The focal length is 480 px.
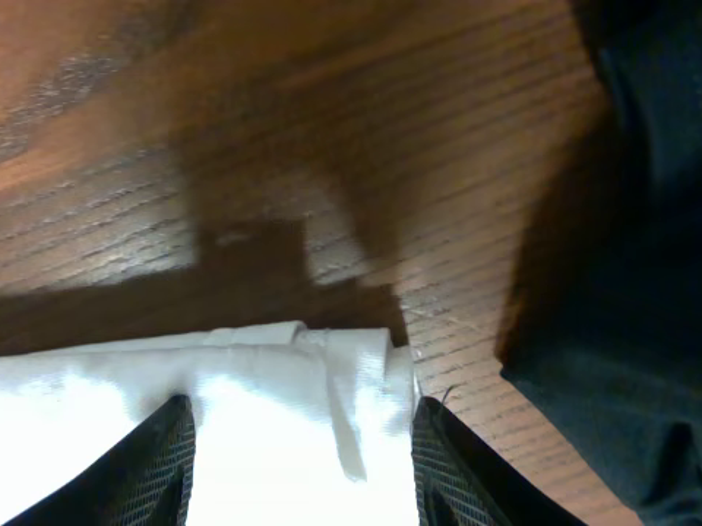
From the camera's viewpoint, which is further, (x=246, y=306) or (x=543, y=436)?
(x=543, y=436)

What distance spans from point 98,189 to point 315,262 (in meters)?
0.05

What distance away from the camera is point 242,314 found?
0.361ft

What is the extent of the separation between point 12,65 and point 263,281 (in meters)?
0.07

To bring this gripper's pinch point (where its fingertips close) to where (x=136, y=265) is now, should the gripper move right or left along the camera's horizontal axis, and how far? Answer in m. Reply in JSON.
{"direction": "left", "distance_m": 0.038}

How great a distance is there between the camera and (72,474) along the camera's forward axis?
115 millimetres

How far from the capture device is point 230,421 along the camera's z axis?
11.2 centimetres

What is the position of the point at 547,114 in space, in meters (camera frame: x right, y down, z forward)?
(0.040, -0.030, 0.100)

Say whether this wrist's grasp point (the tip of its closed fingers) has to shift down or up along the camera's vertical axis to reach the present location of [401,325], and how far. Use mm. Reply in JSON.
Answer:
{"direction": "up", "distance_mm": 19}

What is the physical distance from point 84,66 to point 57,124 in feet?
0.04

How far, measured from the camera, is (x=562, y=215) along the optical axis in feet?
0.36

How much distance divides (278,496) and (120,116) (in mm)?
101

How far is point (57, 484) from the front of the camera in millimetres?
116

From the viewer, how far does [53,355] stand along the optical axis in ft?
0.35

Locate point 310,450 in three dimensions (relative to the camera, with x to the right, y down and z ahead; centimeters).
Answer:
(-1.0, 4.7, 11.7)

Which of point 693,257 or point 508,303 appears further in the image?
point 508,303

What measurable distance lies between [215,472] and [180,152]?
0.264ft

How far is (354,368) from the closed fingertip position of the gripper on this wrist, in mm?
22

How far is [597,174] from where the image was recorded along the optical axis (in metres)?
0.11

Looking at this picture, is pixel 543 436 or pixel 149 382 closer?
pixel 149 382

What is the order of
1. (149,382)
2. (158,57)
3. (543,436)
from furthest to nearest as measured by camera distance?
(543,436) > (149,382) > (158,57)

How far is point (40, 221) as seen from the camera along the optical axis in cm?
9.5

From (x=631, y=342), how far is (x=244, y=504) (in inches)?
3.91

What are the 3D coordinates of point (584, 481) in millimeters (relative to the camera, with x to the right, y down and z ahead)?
(68, 64, 145)

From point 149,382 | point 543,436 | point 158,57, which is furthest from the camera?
point 543,436

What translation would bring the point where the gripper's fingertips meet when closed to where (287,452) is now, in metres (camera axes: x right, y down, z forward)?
(-0.006, 0.013, 0.023)

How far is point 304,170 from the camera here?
99 millimetres
